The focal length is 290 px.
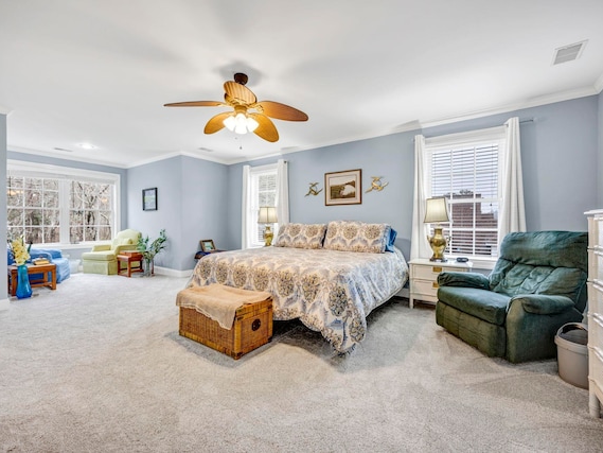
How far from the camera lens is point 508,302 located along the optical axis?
2.36 m

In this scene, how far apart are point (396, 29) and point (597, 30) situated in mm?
1492

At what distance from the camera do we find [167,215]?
6045mm

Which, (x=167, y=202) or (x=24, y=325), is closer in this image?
(x=24, y=325)

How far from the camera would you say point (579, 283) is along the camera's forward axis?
7.58ft

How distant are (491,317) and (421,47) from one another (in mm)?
2263

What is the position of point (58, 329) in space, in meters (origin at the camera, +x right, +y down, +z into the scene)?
(-2.48, 1.05, 2.94)

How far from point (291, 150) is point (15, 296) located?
188 inches

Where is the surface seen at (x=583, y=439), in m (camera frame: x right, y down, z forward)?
(1.45, 1.09, 1.45)

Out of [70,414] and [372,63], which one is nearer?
[70,414]

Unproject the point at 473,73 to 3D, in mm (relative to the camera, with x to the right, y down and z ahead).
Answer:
(1656, -1470, 2733)

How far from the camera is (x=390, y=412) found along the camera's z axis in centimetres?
168

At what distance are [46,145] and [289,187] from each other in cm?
459

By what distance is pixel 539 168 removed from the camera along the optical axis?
330cm

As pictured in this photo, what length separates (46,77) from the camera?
283cm

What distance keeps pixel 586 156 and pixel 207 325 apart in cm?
428

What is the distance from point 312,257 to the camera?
3.33 m

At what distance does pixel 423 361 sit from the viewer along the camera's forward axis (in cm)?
229

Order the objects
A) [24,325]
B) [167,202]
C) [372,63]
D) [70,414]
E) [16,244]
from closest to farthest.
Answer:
[70,414] < [372,63] < [24,325] < [16,244] < [167,202]

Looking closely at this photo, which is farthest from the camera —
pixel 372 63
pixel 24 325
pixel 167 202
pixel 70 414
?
pixel 167 202

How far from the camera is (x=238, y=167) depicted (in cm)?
642

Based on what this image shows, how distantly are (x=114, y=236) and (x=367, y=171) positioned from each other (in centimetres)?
614
